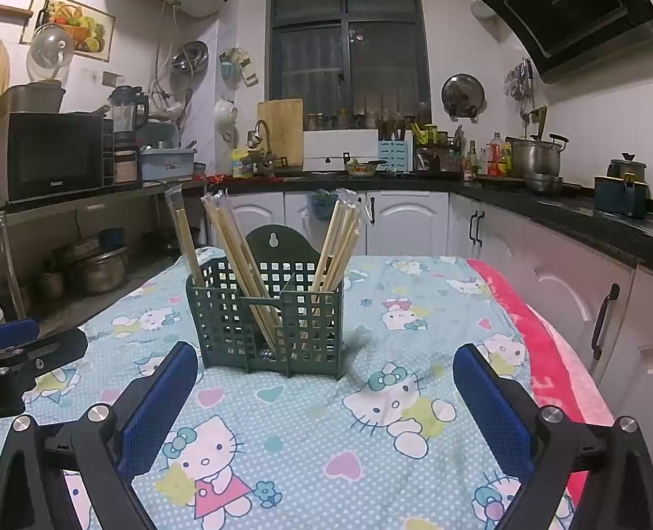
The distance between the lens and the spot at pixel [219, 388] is 0.322 meters.
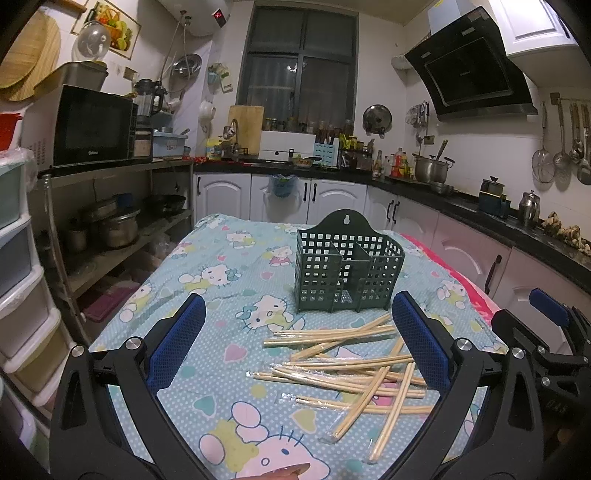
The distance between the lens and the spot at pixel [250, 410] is 0.182 meters.
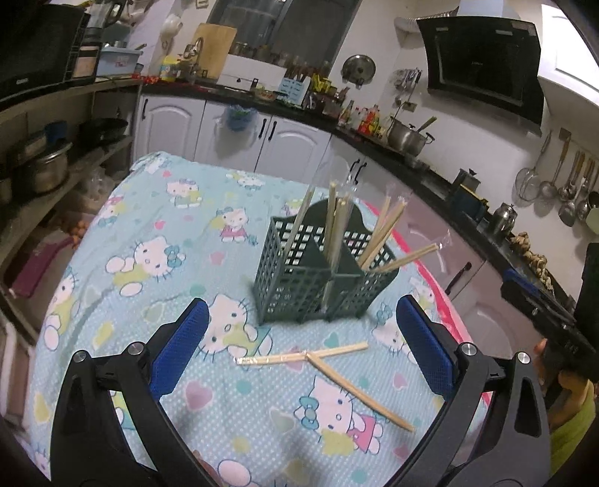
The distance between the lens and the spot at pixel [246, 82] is 1.483 meters.
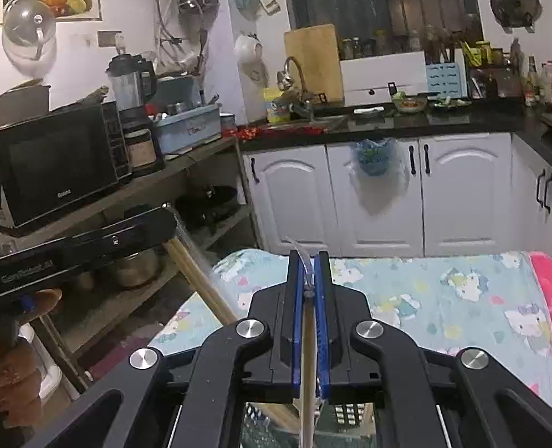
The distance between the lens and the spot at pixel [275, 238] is 1.800 meters.
